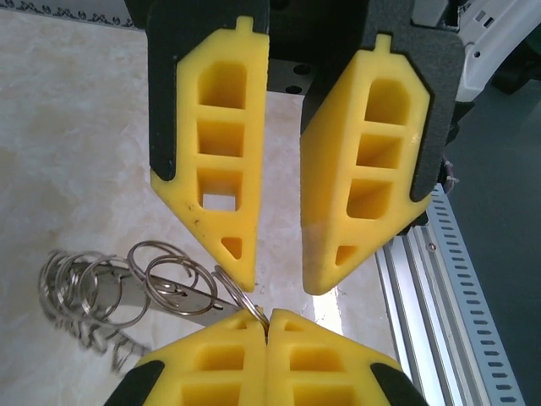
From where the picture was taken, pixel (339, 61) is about 8.8 centimeters away.
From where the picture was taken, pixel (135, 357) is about 29.6 centimeters away.
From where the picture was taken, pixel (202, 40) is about 7.1 centimeters away.
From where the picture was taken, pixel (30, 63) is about 46.7 centimeters away.
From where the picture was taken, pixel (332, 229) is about 8.3 centimeters away.
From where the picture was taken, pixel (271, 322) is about 8.1 centimeters away.
